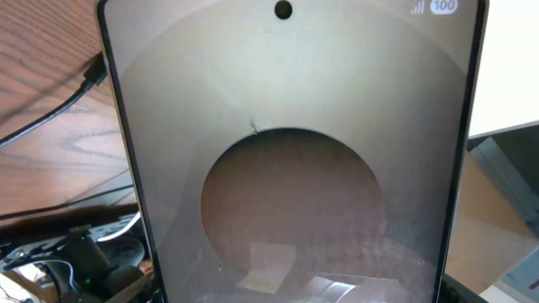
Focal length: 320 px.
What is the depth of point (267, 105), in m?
0.071
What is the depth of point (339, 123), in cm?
7.1
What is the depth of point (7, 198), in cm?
33.1
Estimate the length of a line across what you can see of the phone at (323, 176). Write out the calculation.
True size ≈ 7.9 cm
Edges: (133, 176), (459, 176)
Size in the image = 459 - 133 = 326 px
